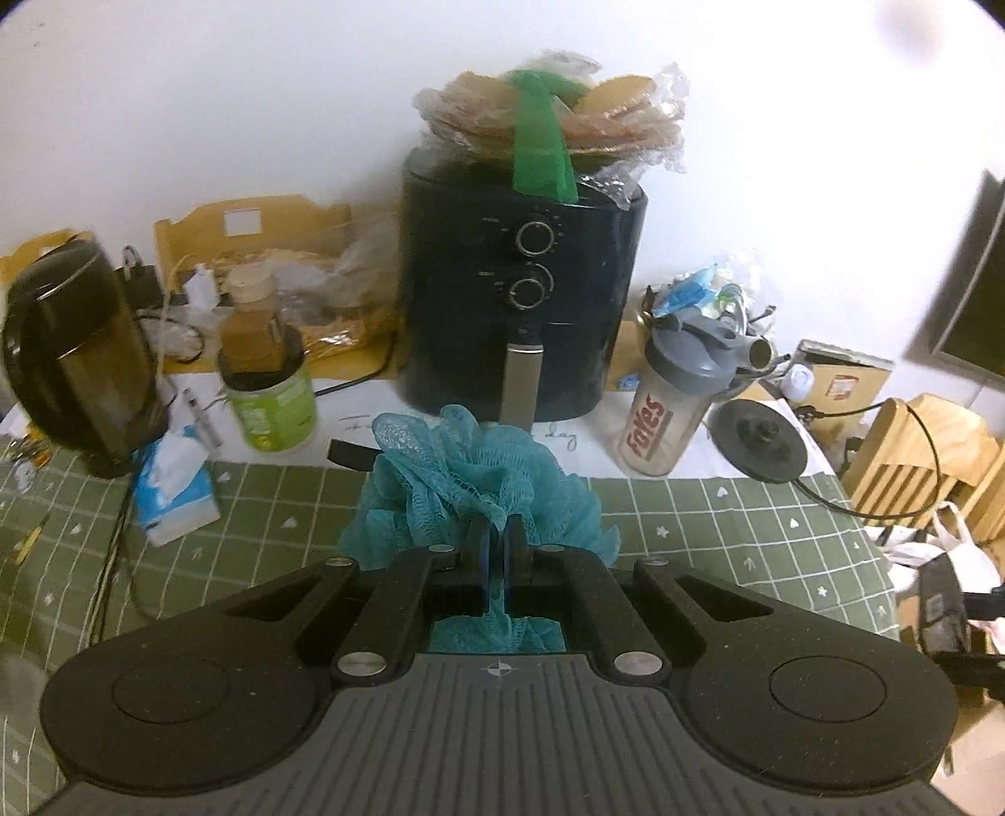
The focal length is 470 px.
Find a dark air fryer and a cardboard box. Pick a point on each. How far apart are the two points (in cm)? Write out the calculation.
Dark air fryer: pixel (514, 284), depth ~ 40.1 cm
Cardboard box: pixel (849, 381), depth ~ 90.1 cm
Offset in the image plane ~ 83.9 cm
Depth offset = 90.1 - 40.1 = 50.0 cm
Straight-line distance = sqrt(offset in the image plane**2 + depth offset**2) = sqrt(83.9**2 + 50.0**2) = 97.7 cm
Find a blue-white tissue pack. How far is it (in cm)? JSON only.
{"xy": [176, 503], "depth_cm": 37.9}
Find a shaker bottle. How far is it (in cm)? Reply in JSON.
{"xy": [692, 352], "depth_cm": 39.4}
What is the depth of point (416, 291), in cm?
44.7
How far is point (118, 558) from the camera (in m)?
0.354
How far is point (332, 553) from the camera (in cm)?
41.1
